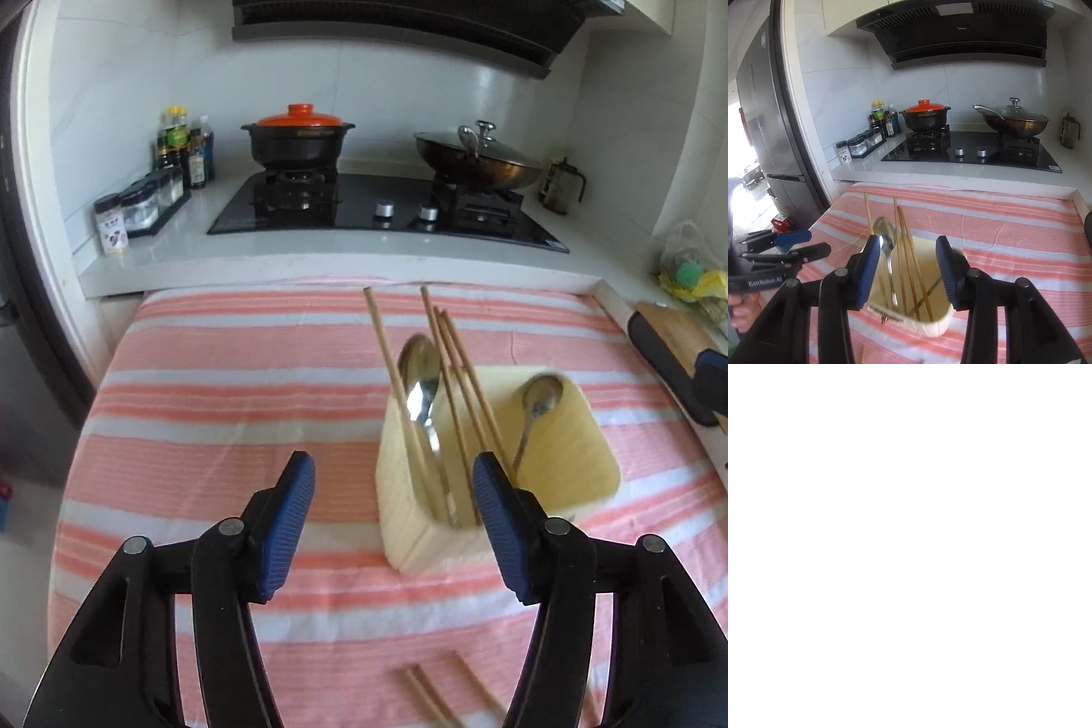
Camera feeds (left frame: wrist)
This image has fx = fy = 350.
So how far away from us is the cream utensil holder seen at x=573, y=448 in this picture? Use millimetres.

about 235 millimetres

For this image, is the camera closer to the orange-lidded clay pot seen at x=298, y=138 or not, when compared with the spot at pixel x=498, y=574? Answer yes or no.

no

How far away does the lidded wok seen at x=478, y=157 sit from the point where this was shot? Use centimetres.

about 57.3 centimetres

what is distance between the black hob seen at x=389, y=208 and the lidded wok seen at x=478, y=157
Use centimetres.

about 21.5 centimetres

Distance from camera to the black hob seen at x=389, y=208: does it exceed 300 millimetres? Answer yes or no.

yes

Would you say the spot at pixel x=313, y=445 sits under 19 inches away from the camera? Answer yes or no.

yes

